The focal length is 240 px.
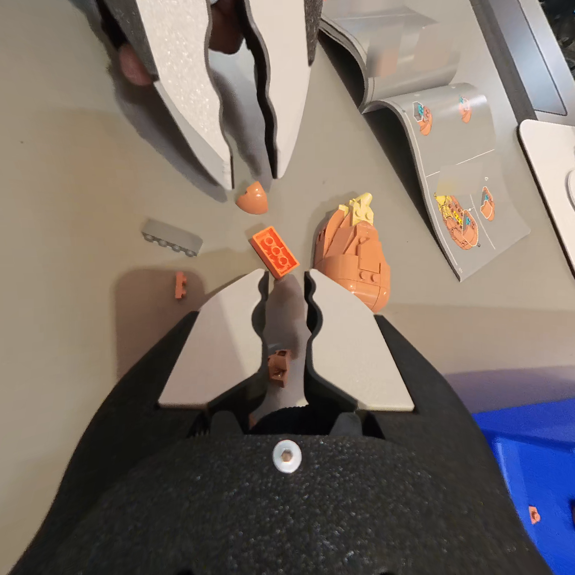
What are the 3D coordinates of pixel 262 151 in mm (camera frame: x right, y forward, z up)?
(-19, 185, 104)

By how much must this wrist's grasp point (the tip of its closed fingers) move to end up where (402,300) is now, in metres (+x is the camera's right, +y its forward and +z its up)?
(0.092, 0.048, -0.019)

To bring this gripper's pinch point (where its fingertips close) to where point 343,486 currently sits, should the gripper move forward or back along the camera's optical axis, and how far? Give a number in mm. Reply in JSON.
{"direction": "back", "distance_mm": 99}

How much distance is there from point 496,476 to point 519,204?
1.084 ft

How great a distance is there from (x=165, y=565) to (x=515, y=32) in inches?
25.16

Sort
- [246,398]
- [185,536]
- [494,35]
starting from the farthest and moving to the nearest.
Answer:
[494,35]
[246,398]
[185,536]

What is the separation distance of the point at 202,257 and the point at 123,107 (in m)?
0.114

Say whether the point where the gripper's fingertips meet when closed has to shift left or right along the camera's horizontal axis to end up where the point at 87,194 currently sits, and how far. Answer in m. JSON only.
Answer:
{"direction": "left", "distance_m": 0.118}

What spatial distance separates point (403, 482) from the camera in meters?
0.047

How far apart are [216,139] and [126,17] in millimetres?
48

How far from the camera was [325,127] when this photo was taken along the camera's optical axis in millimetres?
209

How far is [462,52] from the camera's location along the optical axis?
0.302 metres

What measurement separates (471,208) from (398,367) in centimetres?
23.7

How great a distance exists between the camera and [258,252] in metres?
0.162

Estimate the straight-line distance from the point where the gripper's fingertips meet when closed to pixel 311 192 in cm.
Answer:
8.3

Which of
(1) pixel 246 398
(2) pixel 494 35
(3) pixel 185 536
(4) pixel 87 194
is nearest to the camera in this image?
(3) pixel 185 536

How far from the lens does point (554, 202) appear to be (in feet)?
0.923

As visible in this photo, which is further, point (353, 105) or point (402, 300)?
point (353, 105)

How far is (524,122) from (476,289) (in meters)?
0.255

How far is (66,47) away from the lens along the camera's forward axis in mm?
157

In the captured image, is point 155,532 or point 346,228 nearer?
point 155,532

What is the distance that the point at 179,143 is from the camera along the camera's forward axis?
0.544 ft

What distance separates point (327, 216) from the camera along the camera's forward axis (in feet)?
0.621

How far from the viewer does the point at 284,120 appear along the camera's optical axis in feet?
0.434

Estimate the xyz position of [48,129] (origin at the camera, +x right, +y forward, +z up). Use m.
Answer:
(-0.142, 0.143, 0.094)

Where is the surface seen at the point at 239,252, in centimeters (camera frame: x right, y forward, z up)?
(-3.2, 16.2, 2.4)

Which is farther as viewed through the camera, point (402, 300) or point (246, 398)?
point (402, 300)
